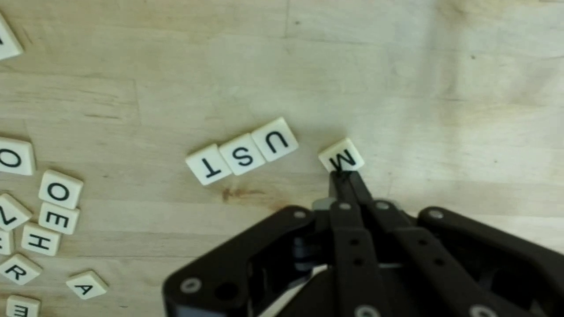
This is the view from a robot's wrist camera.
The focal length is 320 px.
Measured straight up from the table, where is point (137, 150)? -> 0.000 meters
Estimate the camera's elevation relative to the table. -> 0.152 meters
